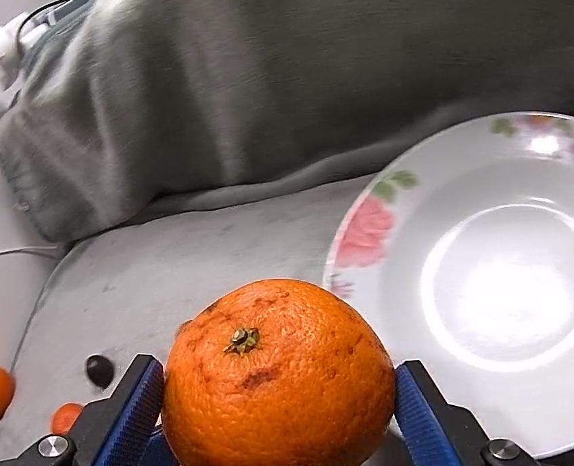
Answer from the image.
the point at (275, 123) depth:
0.28 m.
the point at (559, 405) depth:
0.12 m.
the point at (426, 269) depth:
0.21 m.
the point at (205, 221) depth:
0.37 m.
the point at (356, 137) depth:
0.28 m.
the point at (111, 373) depth:
0.31 m.
the point at (291, 254) depth estimate:
0.28 m.
